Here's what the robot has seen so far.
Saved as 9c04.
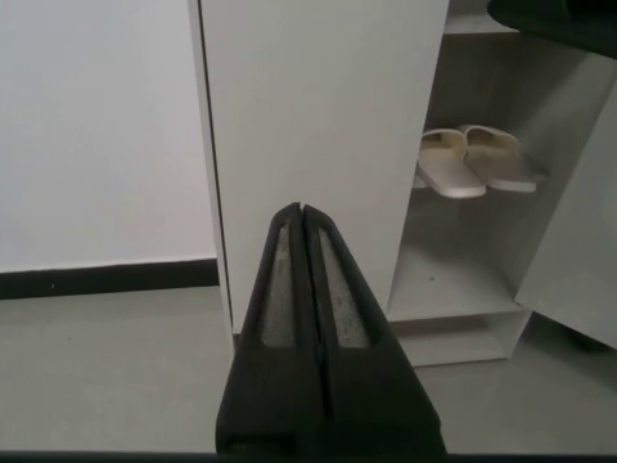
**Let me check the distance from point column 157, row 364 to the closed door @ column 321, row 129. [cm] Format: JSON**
{"answer_cm": 48.6}

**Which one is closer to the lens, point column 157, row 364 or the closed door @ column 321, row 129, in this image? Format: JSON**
{"answer": "closed door @ column 321, row 129"}

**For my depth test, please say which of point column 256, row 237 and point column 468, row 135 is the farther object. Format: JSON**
{"answer": "point column 468, row 135"}

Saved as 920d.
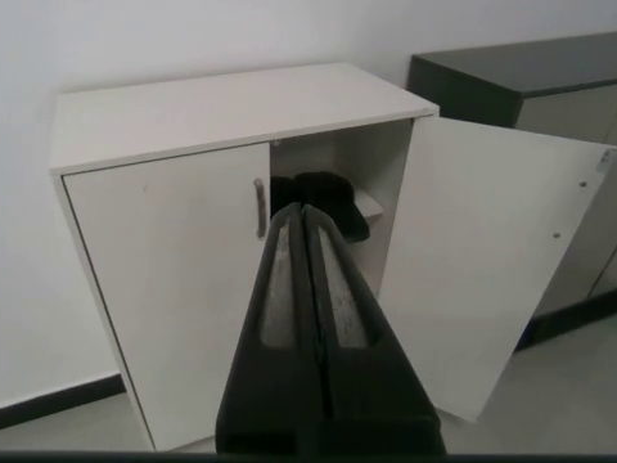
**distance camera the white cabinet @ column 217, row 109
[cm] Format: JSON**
{"answer_cm": 49.1}

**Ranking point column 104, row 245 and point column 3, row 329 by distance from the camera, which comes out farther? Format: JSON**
{"answer": "point column 3, row 329"}

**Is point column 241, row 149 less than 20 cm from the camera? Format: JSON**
{"answer": false}

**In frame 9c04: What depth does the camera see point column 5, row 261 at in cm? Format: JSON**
{"answer_cm": 72.5}

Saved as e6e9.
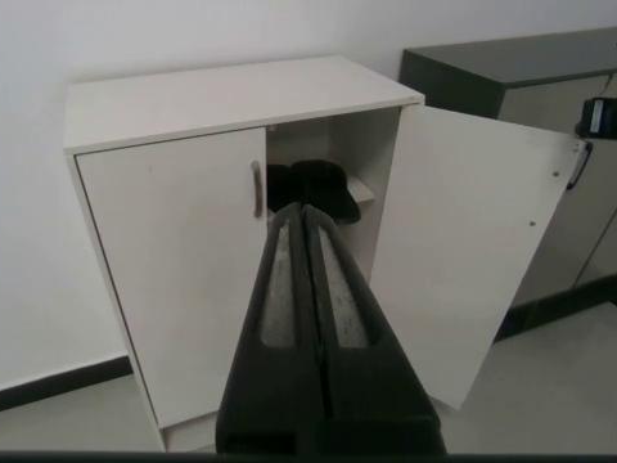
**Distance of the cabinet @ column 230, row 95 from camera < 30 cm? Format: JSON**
{"answer": false}

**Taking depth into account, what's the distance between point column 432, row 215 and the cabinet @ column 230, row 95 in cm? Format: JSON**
{"answer_cm": 33.5}

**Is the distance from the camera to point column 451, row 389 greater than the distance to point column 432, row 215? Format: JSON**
{"answer": true}

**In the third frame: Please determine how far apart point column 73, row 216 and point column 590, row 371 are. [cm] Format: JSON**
{"answer_cm": 120.3}

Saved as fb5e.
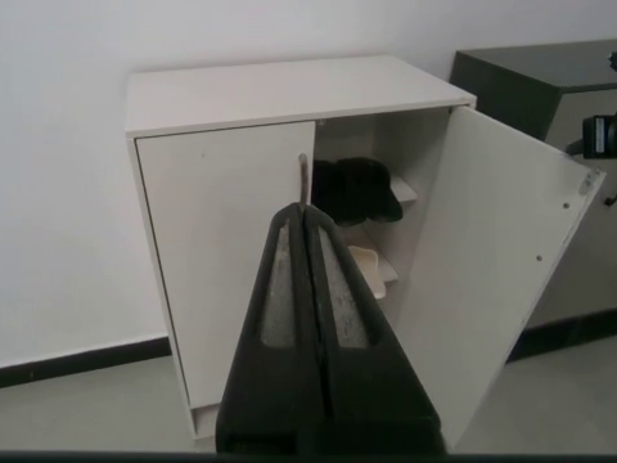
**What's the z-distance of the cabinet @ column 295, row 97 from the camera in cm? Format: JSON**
{"answer_cm": 54.0}

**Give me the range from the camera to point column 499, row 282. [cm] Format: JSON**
{"answer_cm": 58.3}

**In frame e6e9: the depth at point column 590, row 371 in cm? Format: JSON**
{"answer_cm": 108.9}

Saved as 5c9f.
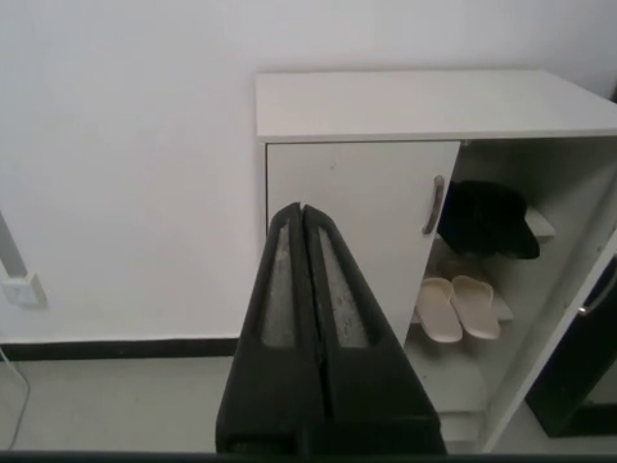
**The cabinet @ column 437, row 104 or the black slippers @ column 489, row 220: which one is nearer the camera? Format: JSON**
{"answer": "cabinet"}

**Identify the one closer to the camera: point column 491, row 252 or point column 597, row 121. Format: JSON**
{"answer": "point column 597, row 121"}

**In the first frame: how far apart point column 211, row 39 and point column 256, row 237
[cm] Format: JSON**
{"answer_cm": 20.9}

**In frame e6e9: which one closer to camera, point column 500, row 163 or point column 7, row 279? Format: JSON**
{"answer": "point column 500, row 163"}

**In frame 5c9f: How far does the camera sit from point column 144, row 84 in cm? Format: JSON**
{"answer_cm": 63.7}

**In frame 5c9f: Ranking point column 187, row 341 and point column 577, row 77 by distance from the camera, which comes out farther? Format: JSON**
{"answer": "point column 187, row 341"}

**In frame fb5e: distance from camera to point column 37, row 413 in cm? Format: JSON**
{"answer_cm": 86.6}

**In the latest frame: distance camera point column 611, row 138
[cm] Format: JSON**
{"answer_cm": 55.5}

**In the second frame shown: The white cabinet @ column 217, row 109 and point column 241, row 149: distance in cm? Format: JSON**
{"answer_cm": 8.5}

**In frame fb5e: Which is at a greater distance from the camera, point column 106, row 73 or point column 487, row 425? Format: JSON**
{"answer": "point column 487, row 425"}

